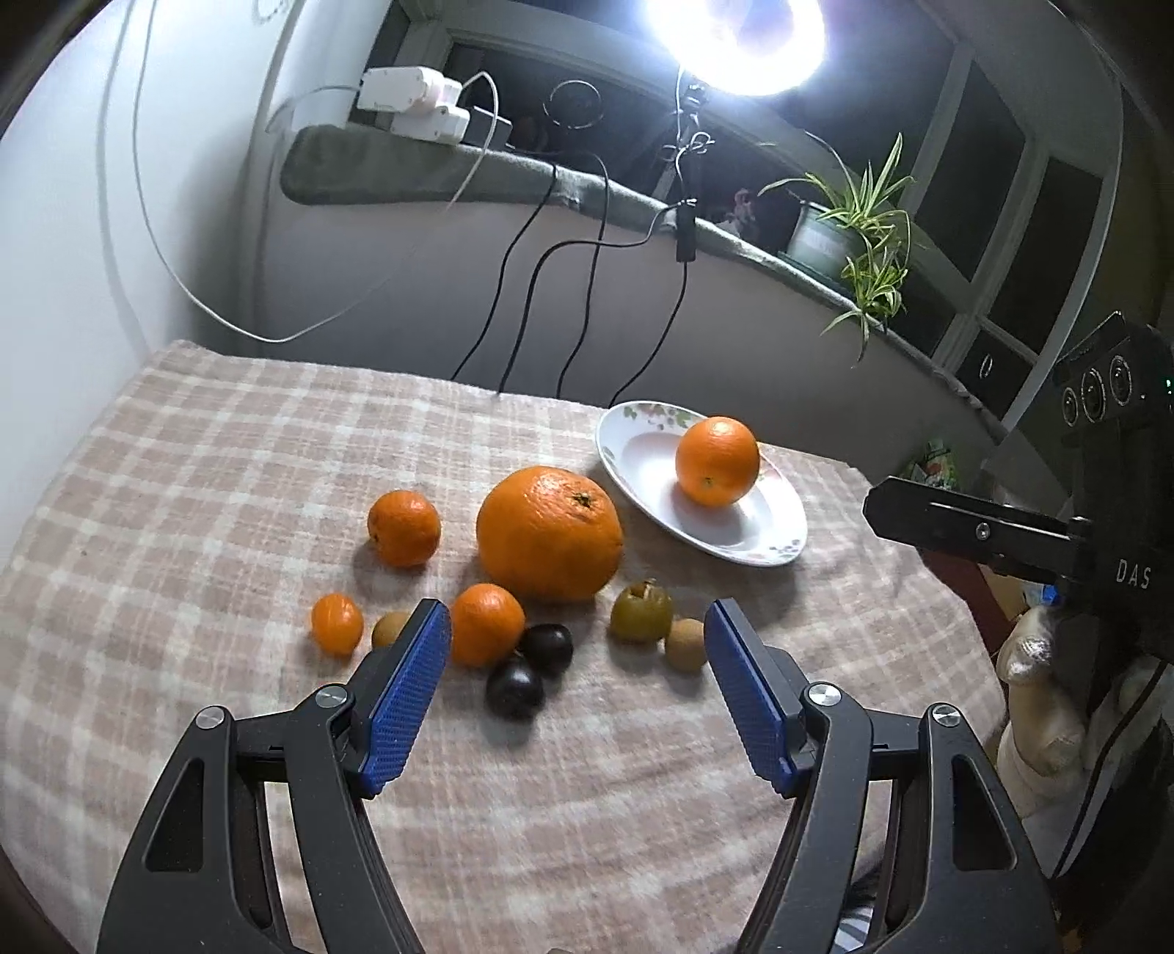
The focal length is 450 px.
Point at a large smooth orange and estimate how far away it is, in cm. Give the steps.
Pixel: (548, 525)
Opposite edges: (477, 519), (622, 549)
Apparent span = sqrt((622 - 477)^2 + (549 - 519)^2) = 148 px
Physical span ≈ 7.3 cm
Distance from the camera = focal length * physical span / apparent span = 450 * 7.3 / 148 = 22.2 cm
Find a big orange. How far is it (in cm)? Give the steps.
Pixel: (719, 448)
Opposite edges: (717, 417), (717, 506)
Apparent span = 506 - 417 = 89 px
Physical span ≈ 6.5 cm
Distance from the camera = focal length * physical span / apparent span = 450 * 6.5 / 89 = 32.9 cm
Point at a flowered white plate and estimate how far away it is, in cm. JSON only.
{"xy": [637, 435], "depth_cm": 35.6}
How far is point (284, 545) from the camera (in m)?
0.195
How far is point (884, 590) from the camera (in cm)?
34.8
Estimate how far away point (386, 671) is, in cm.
8.2
